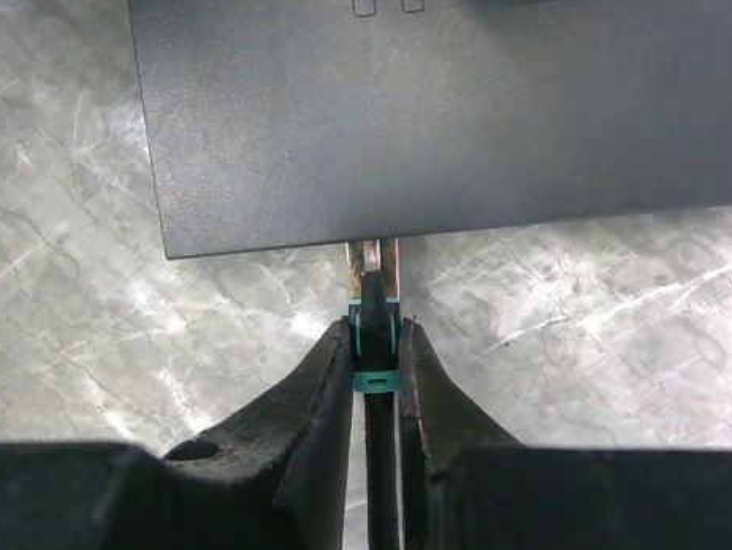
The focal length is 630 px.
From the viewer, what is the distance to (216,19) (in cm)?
11.9

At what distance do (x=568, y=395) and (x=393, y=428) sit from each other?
5.1 centimetres

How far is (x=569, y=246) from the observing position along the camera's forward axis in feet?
0.507

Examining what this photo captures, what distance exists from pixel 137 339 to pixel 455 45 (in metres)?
0.107

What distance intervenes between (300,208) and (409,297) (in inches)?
1.76

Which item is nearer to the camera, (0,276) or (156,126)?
(156,126)

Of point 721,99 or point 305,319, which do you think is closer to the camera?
point 721,99

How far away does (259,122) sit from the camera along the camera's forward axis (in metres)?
0.123

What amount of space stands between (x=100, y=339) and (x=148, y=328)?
0.50 inches

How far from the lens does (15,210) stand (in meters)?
0.158

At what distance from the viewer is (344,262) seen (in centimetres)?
15.7

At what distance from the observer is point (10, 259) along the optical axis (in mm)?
160

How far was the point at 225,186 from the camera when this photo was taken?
0.413 ft

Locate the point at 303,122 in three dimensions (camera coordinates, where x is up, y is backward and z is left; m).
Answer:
(0.030, -0.123, 0.012)

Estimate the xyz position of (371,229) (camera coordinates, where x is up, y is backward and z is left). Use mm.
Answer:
(9, -126, -1)

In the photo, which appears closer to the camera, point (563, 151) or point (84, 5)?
point (563, 151)

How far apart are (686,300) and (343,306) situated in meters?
0.088

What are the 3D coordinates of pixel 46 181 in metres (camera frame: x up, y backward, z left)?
(0.023, -0.156, 0.078)

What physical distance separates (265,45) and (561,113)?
0.195 feet

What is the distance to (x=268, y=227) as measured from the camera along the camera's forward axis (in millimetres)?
127

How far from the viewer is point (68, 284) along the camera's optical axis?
0.161 meters
